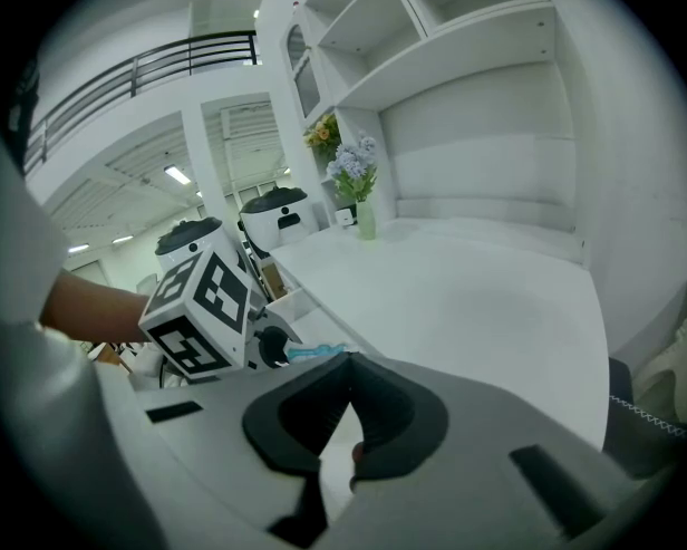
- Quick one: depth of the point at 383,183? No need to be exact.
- It's about 67 centimeters away.
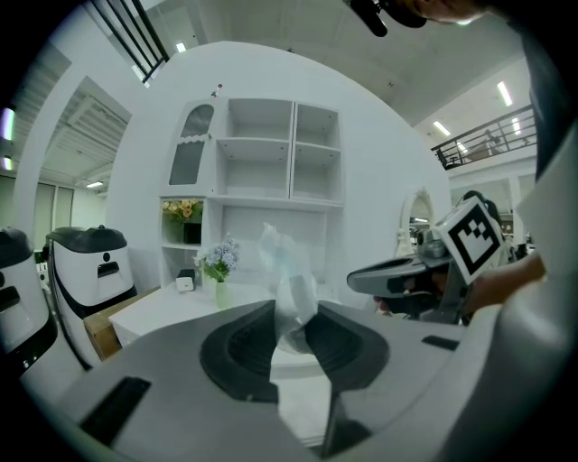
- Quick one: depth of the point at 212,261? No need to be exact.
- It's about 47 centimeters away.
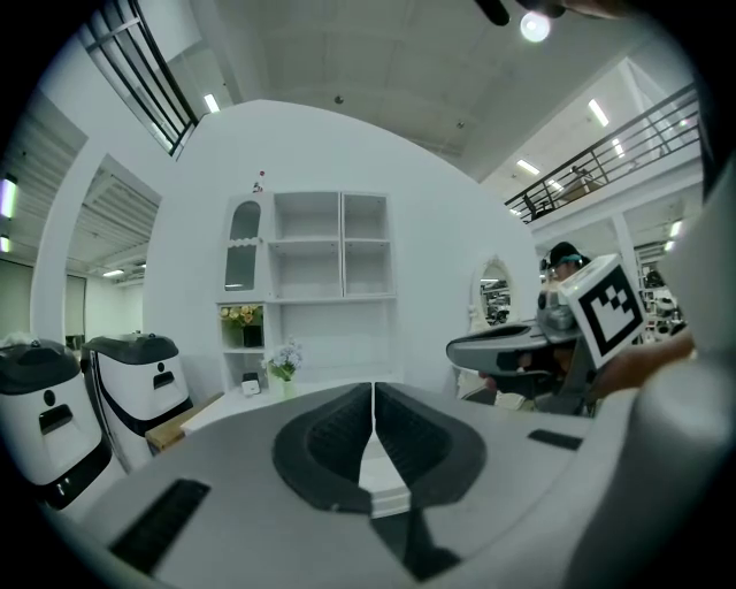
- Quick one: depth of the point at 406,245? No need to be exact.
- It's about 121 centimeters away.
